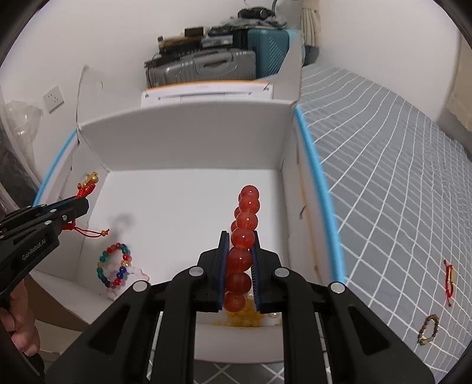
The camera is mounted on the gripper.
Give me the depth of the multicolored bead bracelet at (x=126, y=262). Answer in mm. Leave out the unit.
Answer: 190
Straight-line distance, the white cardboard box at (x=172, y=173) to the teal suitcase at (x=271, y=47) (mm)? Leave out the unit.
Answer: 789
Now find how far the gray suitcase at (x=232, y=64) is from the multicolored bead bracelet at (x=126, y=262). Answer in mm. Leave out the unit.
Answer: 752
